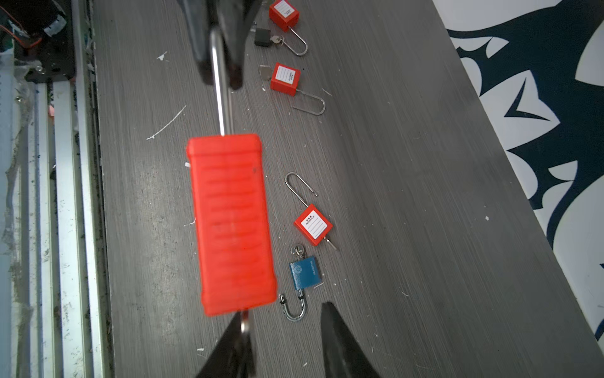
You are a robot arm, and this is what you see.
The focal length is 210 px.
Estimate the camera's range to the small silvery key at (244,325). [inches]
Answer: Around 3.1 inches
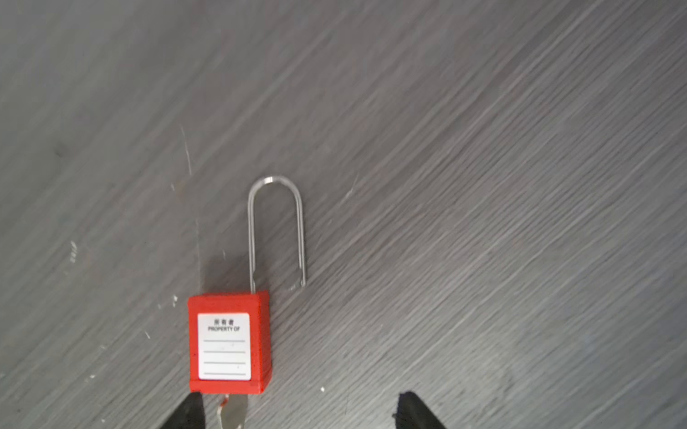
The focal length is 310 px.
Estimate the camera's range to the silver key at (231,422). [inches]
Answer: Around 6.3 inches
